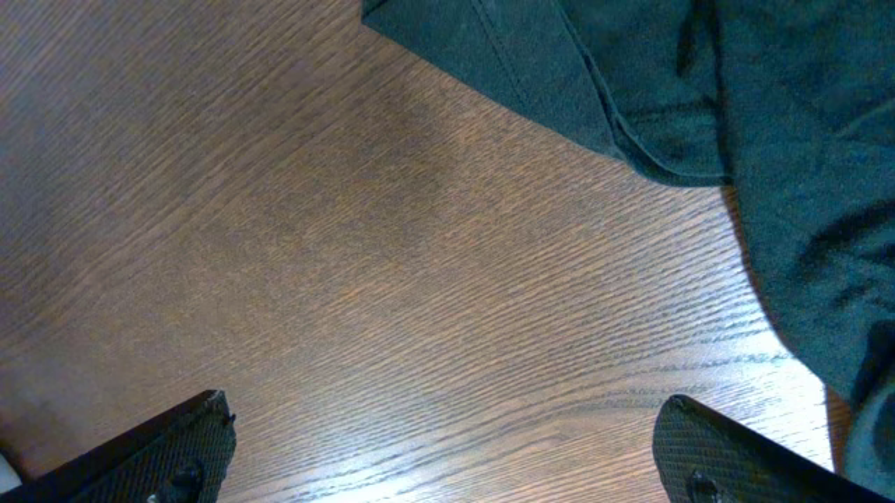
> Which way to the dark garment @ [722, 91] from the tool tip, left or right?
right
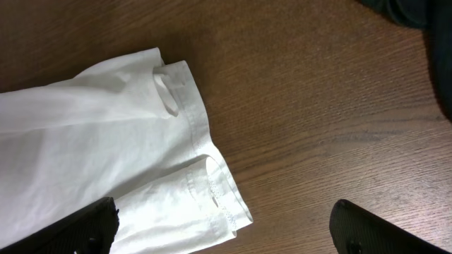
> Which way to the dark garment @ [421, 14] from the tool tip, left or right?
right
